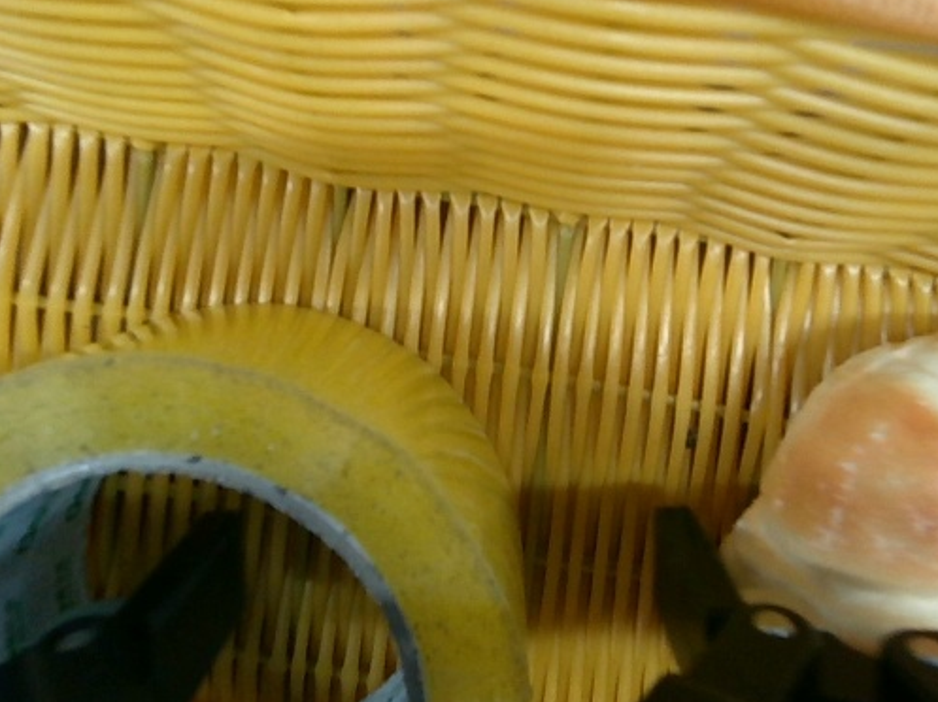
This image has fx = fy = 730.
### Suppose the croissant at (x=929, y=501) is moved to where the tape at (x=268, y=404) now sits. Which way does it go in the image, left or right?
left

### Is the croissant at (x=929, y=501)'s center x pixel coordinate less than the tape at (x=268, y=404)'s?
no

